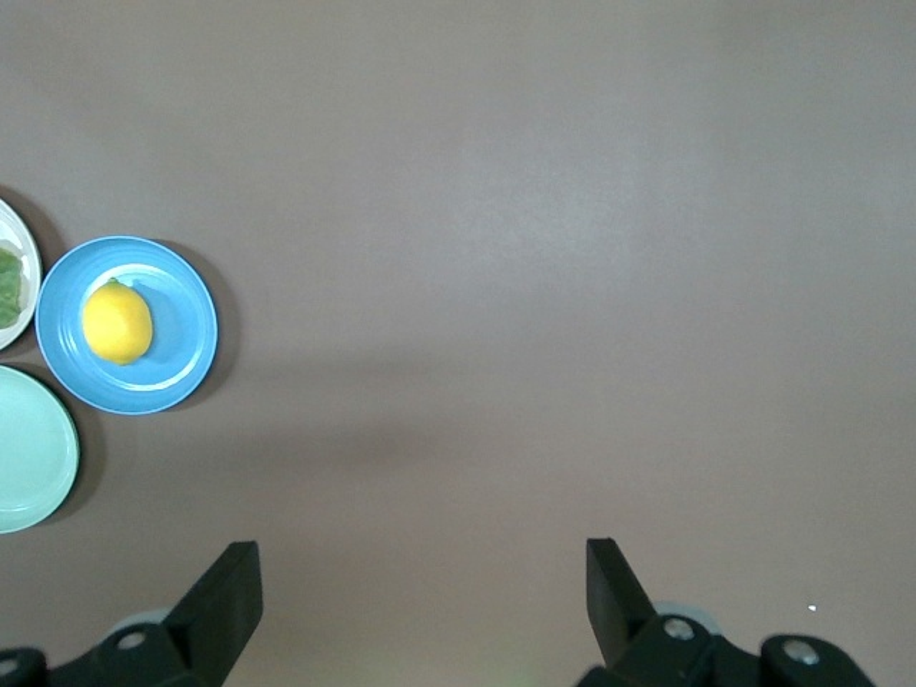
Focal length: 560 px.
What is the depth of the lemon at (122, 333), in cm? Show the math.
Real size ≈ 8.1 cm
Edge pixels: (99, 287), (135, 359)
Size in pixels = √((135 - 99)² + (359 - 287)²) = 80 px
Distance from the camera = focal length · real size / size in pixels = 560 · 8.1 / 80 = 56.7 cm
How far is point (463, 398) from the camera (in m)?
0.644
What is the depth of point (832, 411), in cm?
64.8
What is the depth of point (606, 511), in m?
0.662
